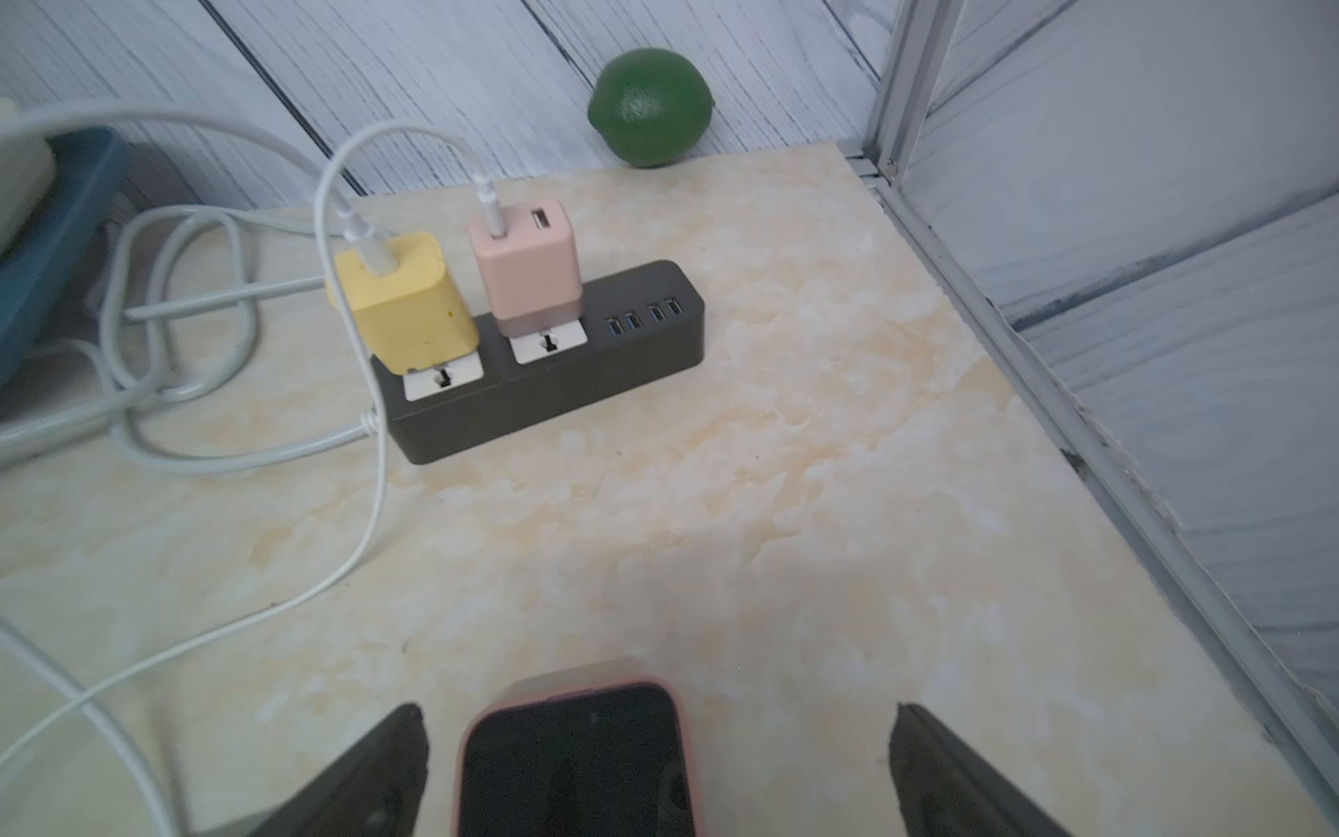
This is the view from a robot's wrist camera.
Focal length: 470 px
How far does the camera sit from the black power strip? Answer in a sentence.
From the lens, the black power strip is about 209 mm away.
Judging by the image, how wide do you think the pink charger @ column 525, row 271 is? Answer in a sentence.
The width across the pink charger @ column 525, row 271 works out to 39 mm.
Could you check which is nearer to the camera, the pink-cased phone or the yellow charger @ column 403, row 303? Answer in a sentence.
Of the two, the pink-cased phone and the yellow charger @ column 403, row 303, the one nearest the camera is the pink-cased phone.
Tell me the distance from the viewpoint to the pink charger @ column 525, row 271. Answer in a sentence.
Relative to the camera, the pink charger @ column 525, row 271 sits at a depth of 186 mm.
